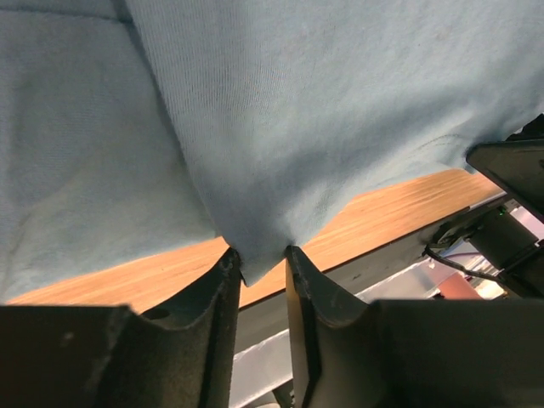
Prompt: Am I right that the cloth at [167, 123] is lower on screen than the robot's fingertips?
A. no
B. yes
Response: A

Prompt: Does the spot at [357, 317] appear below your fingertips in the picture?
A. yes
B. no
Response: A

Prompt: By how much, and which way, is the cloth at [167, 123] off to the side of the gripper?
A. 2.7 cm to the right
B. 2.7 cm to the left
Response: B

